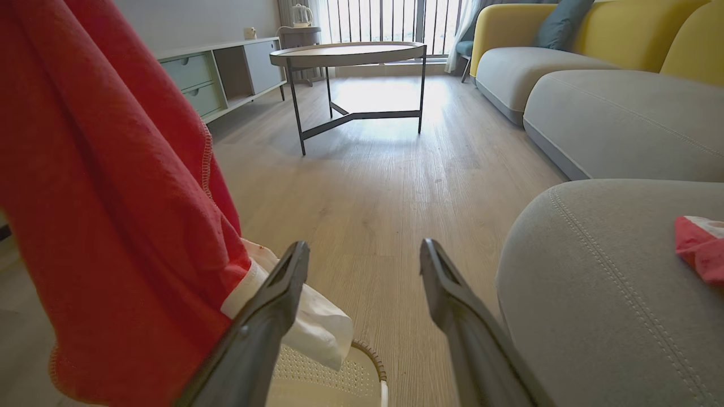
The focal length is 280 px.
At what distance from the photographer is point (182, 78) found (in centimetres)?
137.0

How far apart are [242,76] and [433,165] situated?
1489 mm

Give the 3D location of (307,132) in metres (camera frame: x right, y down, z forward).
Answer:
(-0.281, -0.360, 1.452)

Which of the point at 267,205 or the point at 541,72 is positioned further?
the point at 541,72

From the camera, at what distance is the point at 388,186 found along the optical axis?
3.763 feet

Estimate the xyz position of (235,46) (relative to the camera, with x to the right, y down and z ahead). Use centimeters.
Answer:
(-79.1, -97.5, 173.4)

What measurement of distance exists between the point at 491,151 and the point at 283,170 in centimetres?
101.2

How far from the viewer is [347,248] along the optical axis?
0.856 meters

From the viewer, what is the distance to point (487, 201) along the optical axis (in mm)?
1016

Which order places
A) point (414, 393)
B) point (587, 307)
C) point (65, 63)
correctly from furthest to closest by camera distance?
1. point (414, 393)
2. point (587, 307)
3. point (65, 63)

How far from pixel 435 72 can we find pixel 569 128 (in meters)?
2.586

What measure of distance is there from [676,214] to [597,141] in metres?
0.715

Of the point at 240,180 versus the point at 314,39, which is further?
the point at 314,39

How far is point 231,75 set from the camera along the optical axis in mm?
1919

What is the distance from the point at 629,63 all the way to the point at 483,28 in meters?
1.245

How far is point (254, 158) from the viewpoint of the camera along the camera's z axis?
1.480 metres

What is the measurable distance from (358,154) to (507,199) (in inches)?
28.98

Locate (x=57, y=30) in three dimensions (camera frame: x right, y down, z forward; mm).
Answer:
(-157, -89, 134)

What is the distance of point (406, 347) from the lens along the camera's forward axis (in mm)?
583

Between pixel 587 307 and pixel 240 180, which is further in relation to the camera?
pixel 240 180

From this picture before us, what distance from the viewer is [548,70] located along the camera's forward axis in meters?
1.432

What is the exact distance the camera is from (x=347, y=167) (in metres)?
1.328

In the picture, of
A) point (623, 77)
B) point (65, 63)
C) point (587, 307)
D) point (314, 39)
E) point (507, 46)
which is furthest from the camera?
point (314, 39)
